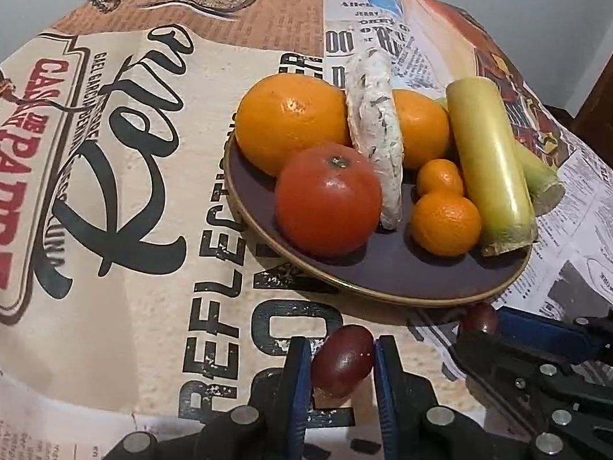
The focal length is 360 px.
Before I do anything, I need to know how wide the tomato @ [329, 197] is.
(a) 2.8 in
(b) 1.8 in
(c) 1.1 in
(b)
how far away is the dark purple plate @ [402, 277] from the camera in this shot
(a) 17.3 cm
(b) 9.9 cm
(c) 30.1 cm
(a)
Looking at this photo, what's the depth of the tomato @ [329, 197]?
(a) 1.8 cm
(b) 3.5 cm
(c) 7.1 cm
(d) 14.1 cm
(d)
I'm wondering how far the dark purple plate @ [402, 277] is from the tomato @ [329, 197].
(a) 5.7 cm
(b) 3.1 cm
(a)
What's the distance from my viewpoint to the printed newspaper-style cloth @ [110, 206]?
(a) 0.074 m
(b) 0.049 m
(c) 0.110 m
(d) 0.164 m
(d)
